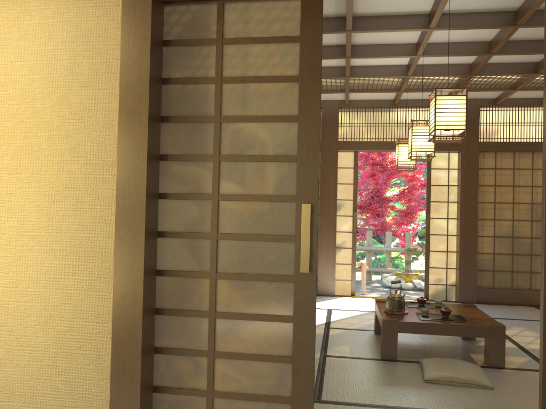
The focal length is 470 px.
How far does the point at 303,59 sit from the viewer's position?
2.12 meters

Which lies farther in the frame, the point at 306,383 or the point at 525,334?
the point at 525,334

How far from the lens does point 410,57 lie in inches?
194

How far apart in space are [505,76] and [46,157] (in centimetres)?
538

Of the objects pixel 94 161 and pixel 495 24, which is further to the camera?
pixel 495 24

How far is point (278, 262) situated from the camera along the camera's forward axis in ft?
6.99

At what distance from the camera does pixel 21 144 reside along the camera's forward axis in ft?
7.17

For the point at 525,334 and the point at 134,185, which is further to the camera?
the point at 525,334

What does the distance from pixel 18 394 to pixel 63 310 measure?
0.44 m

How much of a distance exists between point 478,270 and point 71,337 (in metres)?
6.22

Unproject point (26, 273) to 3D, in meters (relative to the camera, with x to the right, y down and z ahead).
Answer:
(-1.13, 0.32, 2.17)

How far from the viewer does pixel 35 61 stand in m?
2.18

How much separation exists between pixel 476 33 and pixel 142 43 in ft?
12.2

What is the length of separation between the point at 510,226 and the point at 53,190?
21.4 feet

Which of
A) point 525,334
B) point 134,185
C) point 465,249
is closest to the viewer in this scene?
point 134,185

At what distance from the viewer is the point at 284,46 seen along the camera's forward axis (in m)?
2.15

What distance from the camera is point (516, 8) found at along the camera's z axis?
401cm

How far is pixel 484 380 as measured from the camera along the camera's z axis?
3477 millimetres

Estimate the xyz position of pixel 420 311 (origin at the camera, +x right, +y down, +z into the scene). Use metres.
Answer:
(1.39, 1.02, 4.47)

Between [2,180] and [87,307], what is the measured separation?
0.72m

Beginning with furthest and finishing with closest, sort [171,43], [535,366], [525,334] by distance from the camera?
[525,334], [535,366], [171,43]

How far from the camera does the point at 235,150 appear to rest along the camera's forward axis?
2.17 meters

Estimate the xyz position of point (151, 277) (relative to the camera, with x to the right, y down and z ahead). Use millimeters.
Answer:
(-544, 325, 2110)
